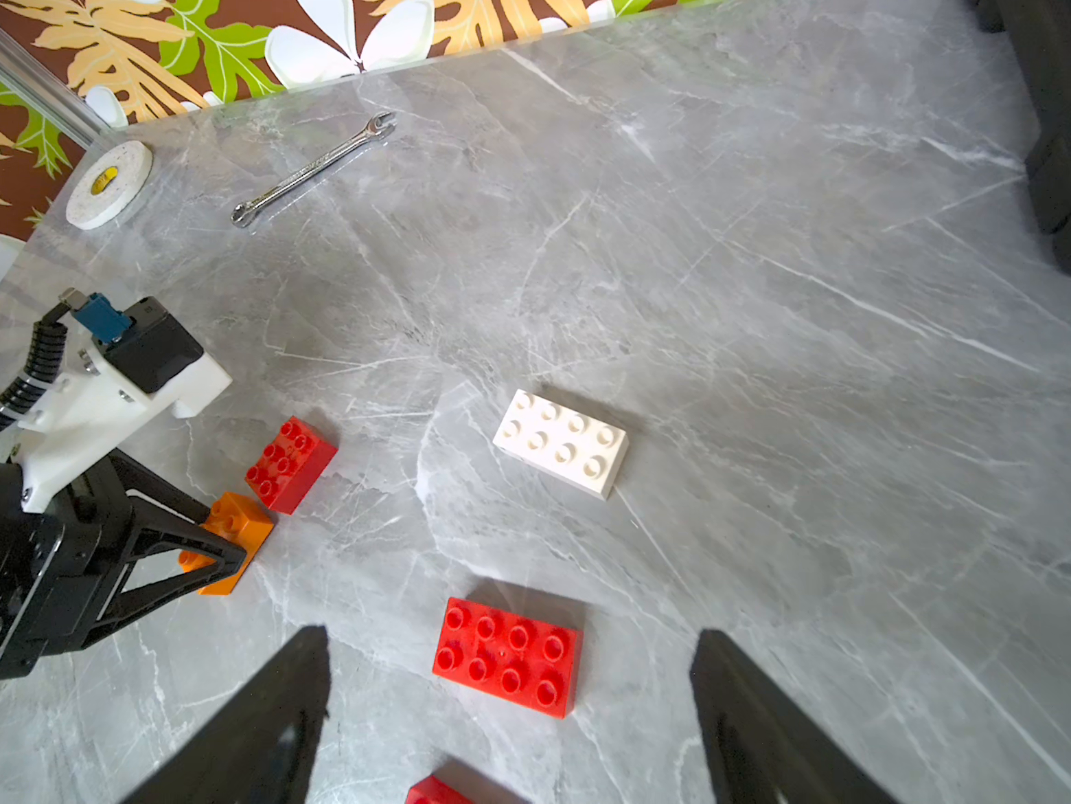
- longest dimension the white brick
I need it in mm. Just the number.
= 66
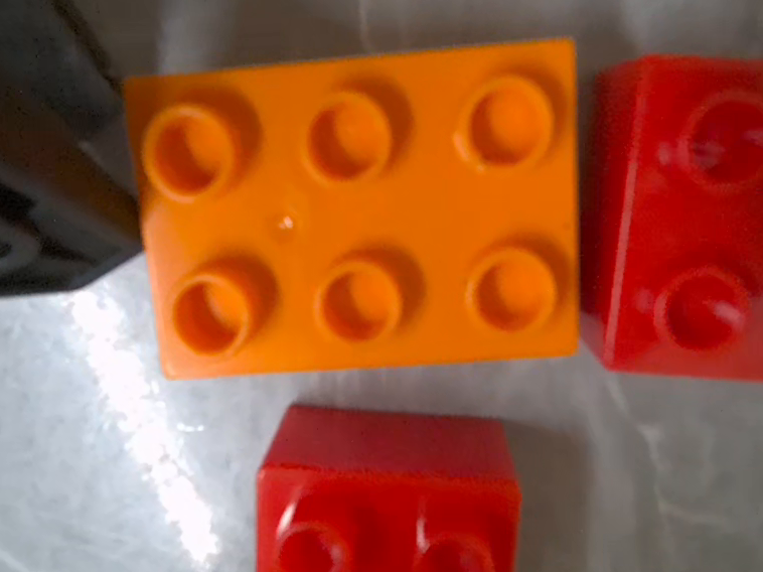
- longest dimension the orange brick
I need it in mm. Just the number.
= 47
